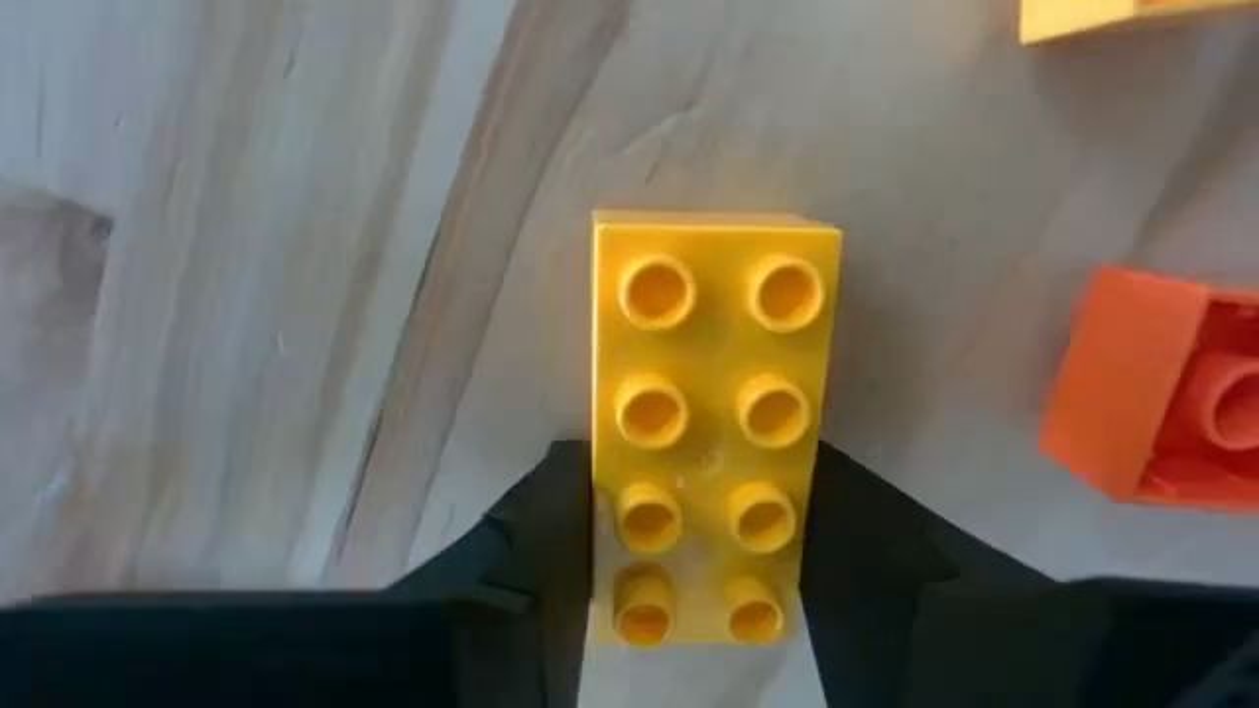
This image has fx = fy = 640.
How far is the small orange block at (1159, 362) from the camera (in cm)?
9.0
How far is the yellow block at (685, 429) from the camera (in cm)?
8.6
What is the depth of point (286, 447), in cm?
10.4
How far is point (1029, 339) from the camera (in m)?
0.11
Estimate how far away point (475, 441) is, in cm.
10.6
